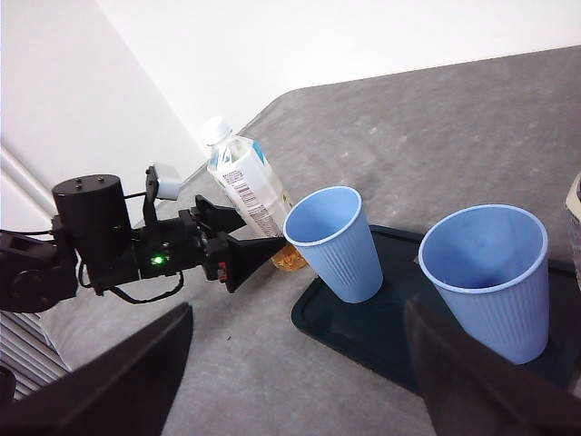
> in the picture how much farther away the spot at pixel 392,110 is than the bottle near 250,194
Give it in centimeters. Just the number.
25.8
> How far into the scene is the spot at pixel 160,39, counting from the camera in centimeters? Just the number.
106.5
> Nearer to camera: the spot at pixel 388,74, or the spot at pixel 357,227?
spot at pixel 357,227
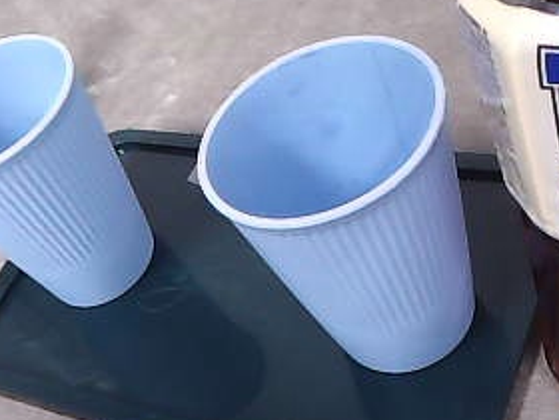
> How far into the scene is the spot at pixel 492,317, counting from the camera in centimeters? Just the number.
33.4
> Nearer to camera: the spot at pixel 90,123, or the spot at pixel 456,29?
spot at pixel 90,123
